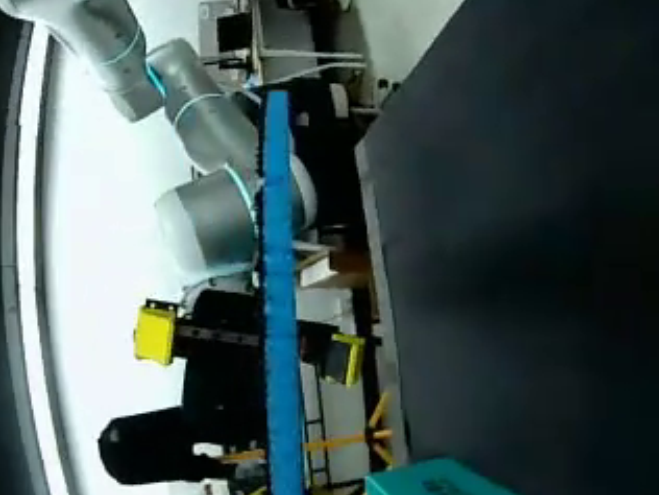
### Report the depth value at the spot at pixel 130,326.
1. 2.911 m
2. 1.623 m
1.

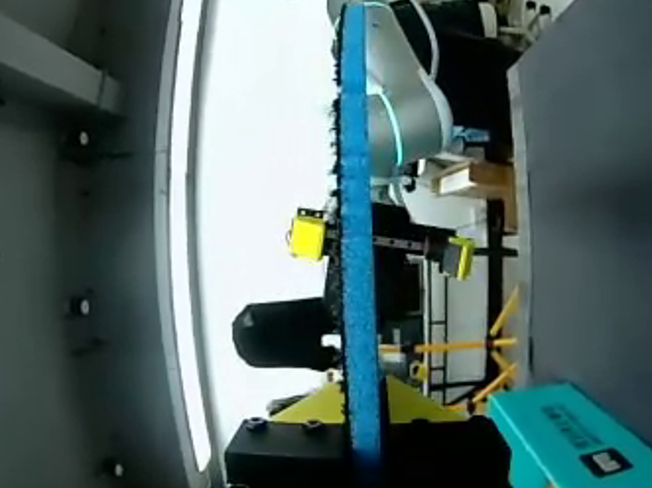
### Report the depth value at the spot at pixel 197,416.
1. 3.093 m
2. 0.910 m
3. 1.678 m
1.

